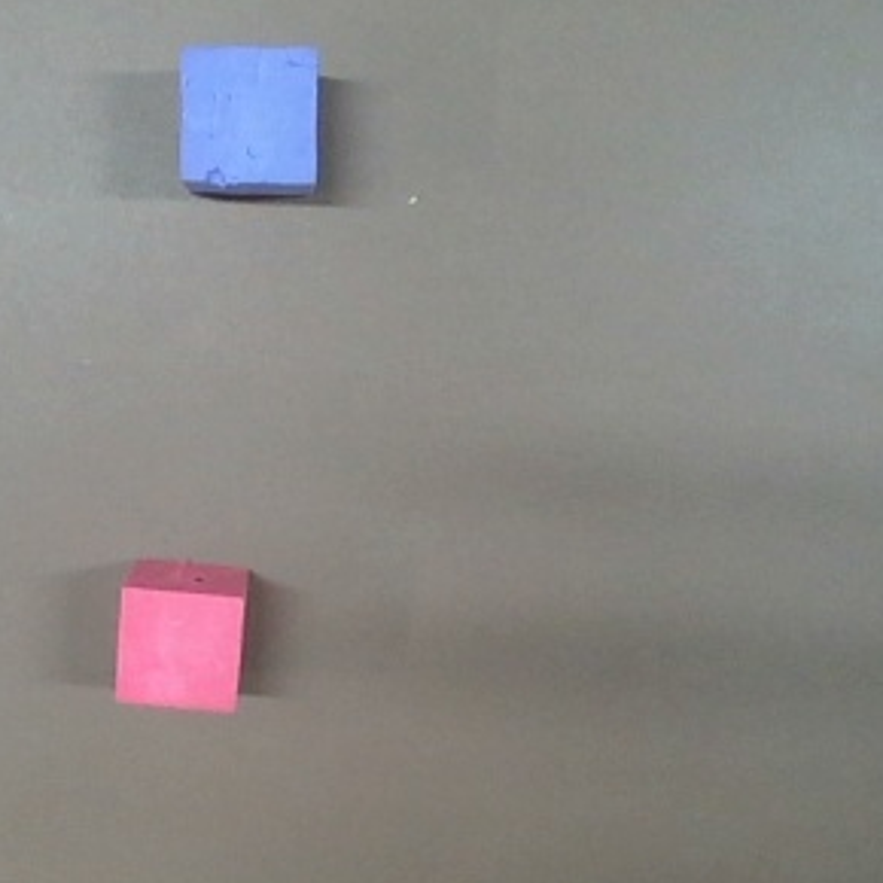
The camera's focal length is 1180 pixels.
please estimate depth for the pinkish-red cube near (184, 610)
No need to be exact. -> about 57 cm
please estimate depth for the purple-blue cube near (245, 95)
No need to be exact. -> about 52 cm
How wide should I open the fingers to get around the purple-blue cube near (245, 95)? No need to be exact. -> about 6 cm
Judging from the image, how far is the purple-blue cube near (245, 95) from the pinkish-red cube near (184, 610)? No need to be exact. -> about 24 cm
